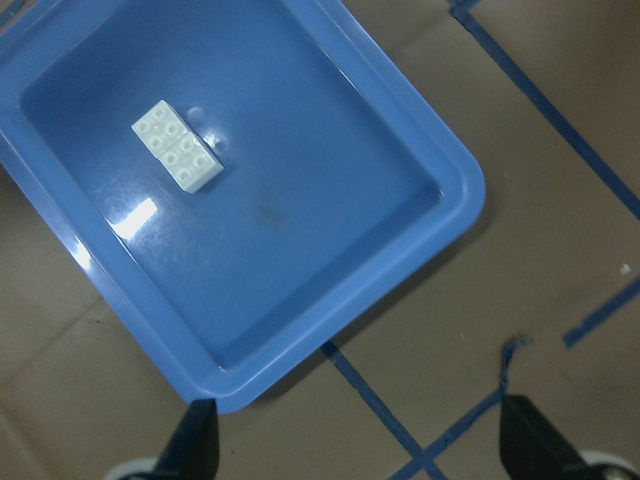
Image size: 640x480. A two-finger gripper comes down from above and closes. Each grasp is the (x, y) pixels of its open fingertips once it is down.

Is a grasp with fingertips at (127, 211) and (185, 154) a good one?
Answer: No

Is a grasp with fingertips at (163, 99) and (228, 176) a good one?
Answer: Yes

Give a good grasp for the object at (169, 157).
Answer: [[155, 172], [208, 125]]

